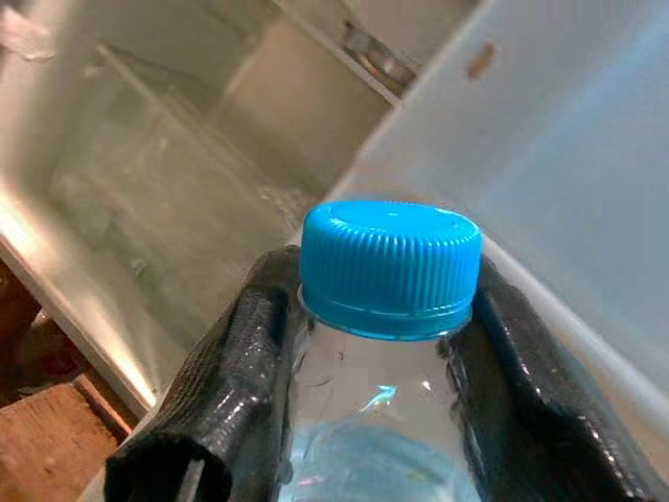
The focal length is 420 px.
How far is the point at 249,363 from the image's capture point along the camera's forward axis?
0.060m

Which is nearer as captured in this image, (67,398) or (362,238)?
(362,238)

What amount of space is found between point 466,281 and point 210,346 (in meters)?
0.041

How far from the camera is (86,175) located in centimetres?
54.1

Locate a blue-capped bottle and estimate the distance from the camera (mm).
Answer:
[389, 313], 63 mm

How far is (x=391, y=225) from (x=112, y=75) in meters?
0.553

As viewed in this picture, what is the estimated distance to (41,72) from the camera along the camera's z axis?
1.614ft

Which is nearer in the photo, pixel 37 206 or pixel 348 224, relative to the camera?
pixel 348 224

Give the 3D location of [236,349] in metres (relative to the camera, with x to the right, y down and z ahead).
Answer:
(-0.014, 0.015, 0.061)

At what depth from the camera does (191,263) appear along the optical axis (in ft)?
1.674

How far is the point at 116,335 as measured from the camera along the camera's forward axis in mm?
473

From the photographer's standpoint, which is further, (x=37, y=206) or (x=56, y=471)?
(x=37, y=206)

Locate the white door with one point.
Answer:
(564, 177)

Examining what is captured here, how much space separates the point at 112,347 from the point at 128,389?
0.050 meters

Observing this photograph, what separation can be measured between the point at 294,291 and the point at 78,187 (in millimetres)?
579

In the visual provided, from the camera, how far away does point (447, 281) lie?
64 mm

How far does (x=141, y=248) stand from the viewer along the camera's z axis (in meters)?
0.534

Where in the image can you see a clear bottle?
(369, 440)

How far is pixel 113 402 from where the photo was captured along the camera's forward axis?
0.453m

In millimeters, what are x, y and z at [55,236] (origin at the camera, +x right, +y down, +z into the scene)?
(-345, -14, 522)
